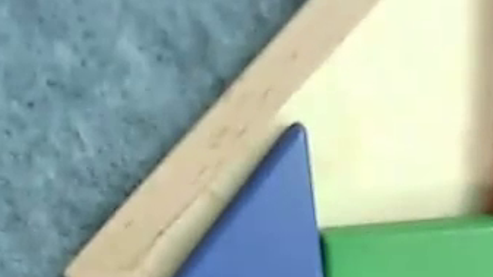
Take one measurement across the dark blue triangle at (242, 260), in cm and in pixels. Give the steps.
Real size ≈ 2.7 cm
Edge pixels: (180, 267), (321, 253)
Apparent size = √((321 − 180)² + (267 − 253)²) = 142 px
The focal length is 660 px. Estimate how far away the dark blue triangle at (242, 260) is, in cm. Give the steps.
Depth = focal length × real size / apparent size = 660 × 2.7 / 142 = 12.5 cm
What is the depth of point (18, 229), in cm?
13.4
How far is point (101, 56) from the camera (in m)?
0.13
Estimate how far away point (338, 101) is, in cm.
12.7
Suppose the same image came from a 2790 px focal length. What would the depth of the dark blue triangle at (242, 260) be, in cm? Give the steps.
Depth = focal length × real size / apparent size = 2790 × 2.7 / 142 = 53.0 cm
